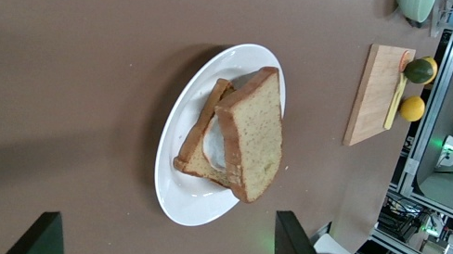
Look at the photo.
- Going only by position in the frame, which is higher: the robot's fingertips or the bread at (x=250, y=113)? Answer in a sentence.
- The bread at (x=250, y=113) is higher in the frame.
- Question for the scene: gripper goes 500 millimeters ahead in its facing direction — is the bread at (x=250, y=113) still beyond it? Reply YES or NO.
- NO.
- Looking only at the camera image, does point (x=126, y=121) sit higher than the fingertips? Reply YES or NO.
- YES.
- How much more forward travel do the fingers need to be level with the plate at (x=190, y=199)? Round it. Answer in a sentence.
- The forward offset of the plate at (x=190, y=199) from the gripper's fingertips along the gripper's pointing direction is 25 centimeters.
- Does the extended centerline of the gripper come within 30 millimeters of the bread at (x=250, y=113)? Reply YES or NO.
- NO.
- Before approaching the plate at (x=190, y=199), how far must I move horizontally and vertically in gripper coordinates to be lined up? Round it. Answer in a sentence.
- In the gripper's own frame, pointing the fingers straight at the plate at (x=190, y=199) calls for a shift of 1 centimeter right and 10 centimeters down.
